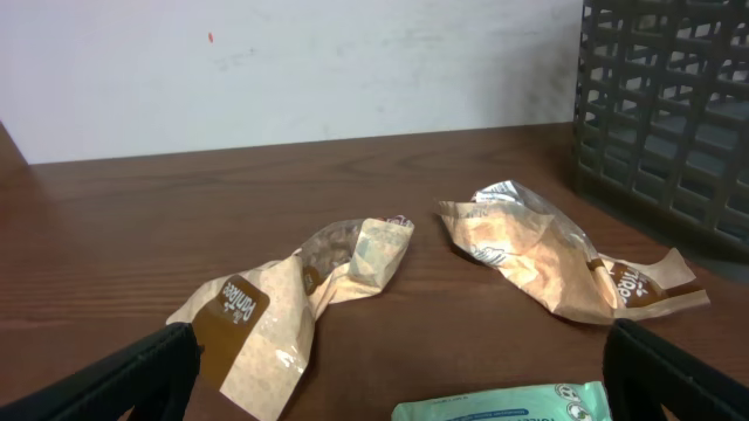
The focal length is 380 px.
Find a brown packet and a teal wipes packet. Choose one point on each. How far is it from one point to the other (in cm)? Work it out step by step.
Brown packet: pixel (253, 310), depth ≈ 26.1 cm
Teal wipes packet: pixel (550, 402), depth ≈ 20.1 cm
Difference in the image plane ≈ 18.0 cm
Depth difference = 26.1 − 20.1 = 6.0 cm
Straight-line distance = √(difference in the image plane² + depth difference²) = √(18.0² + 6.0²) = 19.0 cm
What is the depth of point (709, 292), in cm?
30.7
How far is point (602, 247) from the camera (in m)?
0.363
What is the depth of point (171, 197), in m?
0.500
